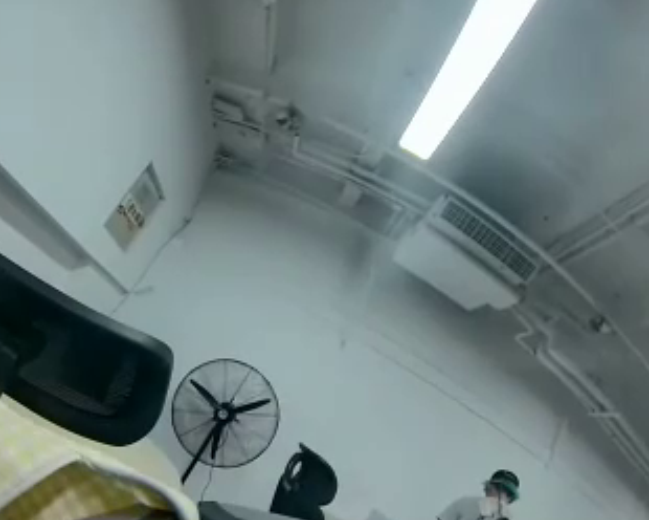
[request] distance from the surface at (350,298) to the surface at (300,474)? Give it in m.
[reply] Roughly 2.0 m.
[request] Find the depth of the surface at (453,420). Give it in m.
[reply] Roughly 2.8 m.
[request] How far off is the surface at (72,82) from whoever took this picture? Give it in m.
[reply] Roughly 1.1 m.
[request] How far is the surface at (350,298) from where the picture was taken? Give it in m.
[reply] Roughly 3.0 m.
[request] Does the surface at (444,191) appear closer to the camera than the surface at (47,80) in this picture?
[reply] No.
[request] What's the camera depth reading for the surface at (398,365)? Give it in m.
[reply] Roughly 2.9 m.
